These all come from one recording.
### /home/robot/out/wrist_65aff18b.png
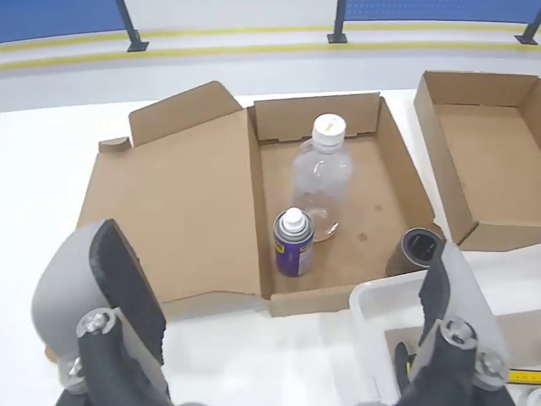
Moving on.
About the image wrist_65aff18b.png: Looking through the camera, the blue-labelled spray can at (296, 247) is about 13.3 in away.
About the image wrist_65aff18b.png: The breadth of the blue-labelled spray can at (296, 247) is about 1.6 in.
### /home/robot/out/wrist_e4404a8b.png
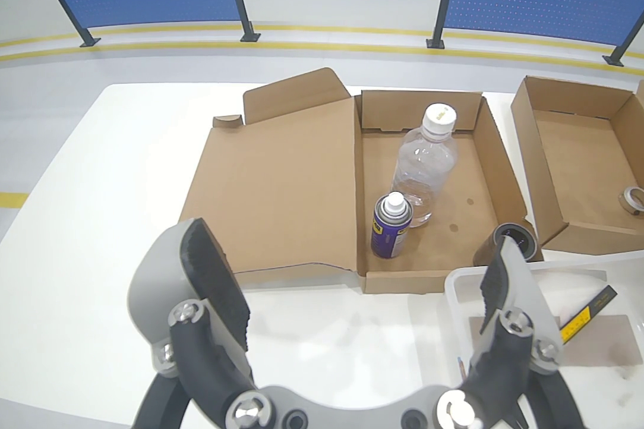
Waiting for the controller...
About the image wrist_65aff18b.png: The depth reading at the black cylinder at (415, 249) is 13.9 in.
